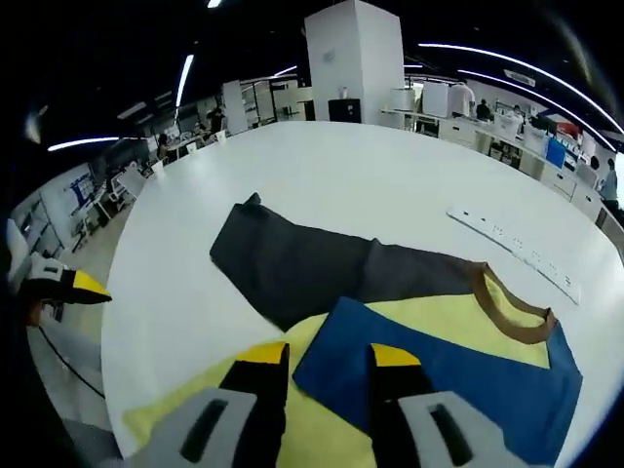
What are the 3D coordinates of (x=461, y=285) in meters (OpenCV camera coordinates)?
(0.147, 0.039, 0.180)

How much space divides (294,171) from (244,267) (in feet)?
1.01

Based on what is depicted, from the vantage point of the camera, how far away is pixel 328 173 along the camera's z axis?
42.6cm

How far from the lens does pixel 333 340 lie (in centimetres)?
15.5

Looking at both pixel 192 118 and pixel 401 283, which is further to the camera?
pixel 192 118

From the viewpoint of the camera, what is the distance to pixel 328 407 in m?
0.12

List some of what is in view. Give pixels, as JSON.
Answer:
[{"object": "power strip", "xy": [512, 249]}]

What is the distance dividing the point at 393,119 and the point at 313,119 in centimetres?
125.9

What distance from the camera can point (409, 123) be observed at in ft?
8.27

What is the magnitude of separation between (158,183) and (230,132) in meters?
5.72

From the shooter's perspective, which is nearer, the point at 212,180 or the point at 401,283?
the point at 401,283

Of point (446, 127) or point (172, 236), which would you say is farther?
point (446, 127)

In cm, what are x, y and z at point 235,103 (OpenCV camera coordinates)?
(-264.1, -438.0, 463.9)

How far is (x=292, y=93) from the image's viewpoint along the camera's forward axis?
470.8cm

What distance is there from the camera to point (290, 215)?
12.20 inches

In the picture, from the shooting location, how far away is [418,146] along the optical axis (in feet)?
1.91

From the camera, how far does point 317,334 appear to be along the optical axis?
0.16 m

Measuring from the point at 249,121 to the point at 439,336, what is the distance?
264.02 inches
